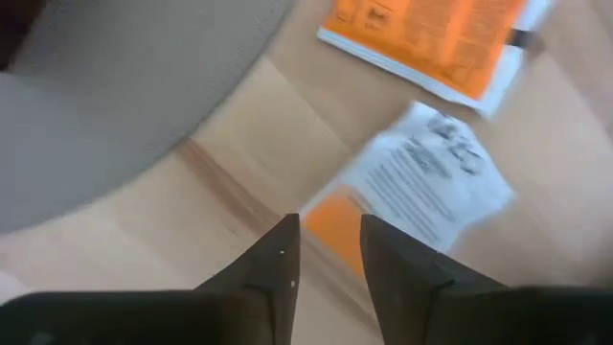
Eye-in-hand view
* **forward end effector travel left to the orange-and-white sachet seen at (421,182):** 3 centimeters
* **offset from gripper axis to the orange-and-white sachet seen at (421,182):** 4 centimeters right, 0 centimeters up
